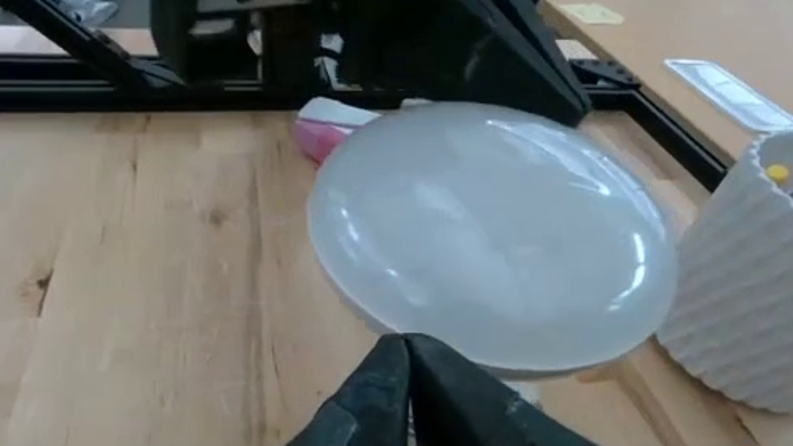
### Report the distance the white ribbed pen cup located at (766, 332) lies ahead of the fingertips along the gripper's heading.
13.4 cm

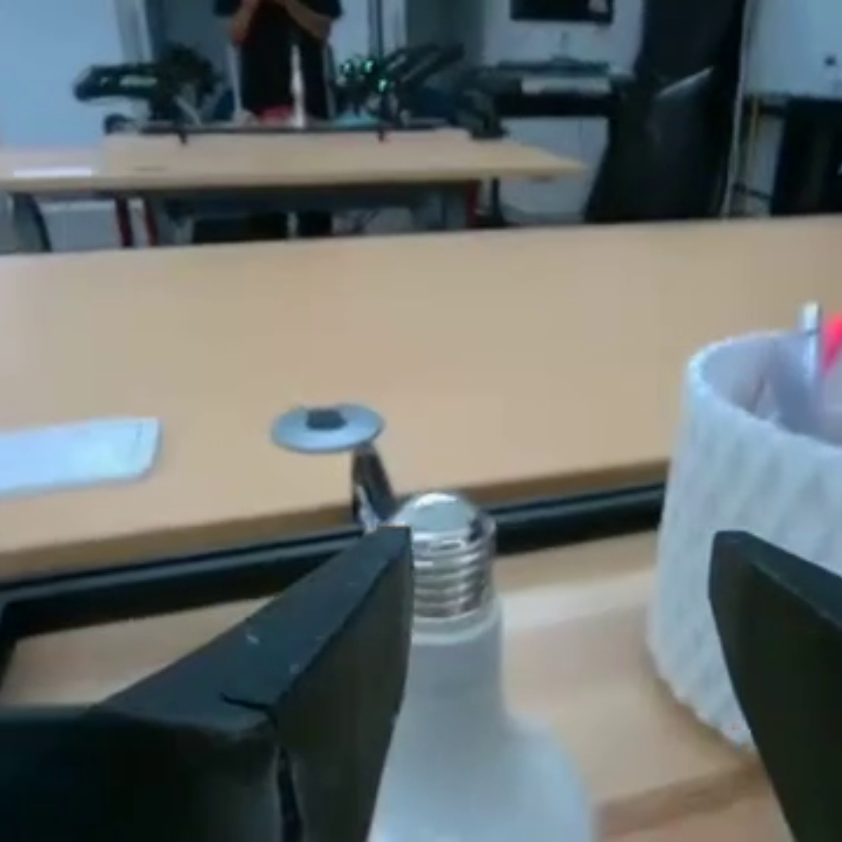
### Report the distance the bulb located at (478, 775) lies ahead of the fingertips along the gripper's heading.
5.0 cm

